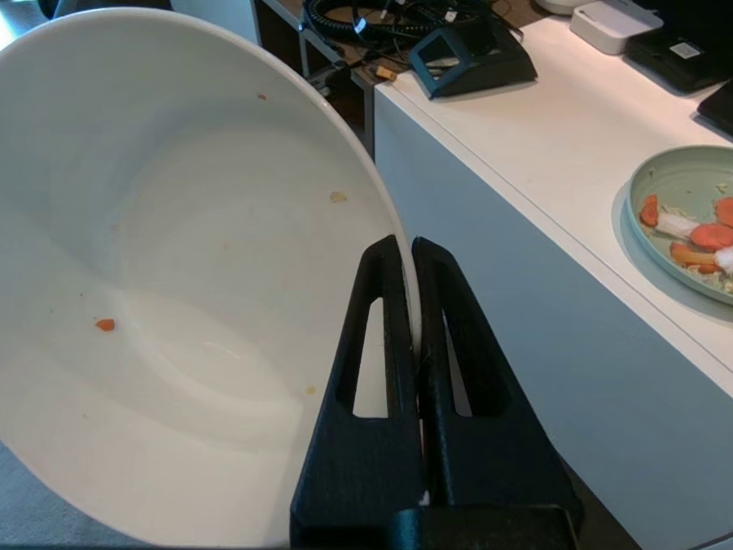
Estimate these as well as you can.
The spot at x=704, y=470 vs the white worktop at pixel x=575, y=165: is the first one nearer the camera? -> yes
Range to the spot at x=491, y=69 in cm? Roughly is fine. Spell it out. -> sixty-two centimetres
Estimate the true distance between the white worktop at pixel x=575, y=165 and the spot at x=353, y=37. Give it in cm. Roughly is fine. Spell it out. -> thirty-four centimetres
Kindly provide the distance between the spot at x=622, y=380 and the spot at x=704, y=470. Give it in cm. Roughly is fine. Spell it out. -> ten centimetres
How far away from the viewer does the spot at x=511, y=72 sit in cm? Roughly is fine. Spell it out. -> sixty-three centimetres
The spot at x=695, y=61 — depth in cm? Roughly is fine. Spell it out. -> sixty-four centimetres
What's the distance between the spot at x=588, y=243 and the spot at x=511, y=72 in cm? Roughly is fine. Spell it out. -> twenty-five centimetres
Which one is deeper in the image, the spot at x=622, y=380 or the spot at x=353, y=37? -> the spot at x=353, y=37
